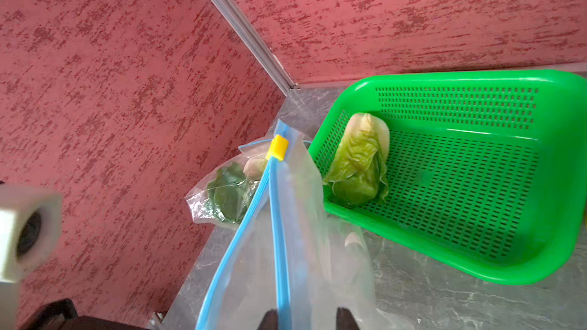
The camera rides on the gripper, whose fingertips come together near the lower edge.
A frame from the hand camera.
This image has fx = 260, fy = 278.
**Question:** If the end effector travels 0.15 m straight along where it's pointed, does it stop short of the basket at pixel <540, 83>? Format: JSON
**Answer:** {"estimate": true}

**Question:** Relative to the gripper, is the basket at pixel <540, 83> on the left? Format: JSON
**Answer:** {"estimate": false}

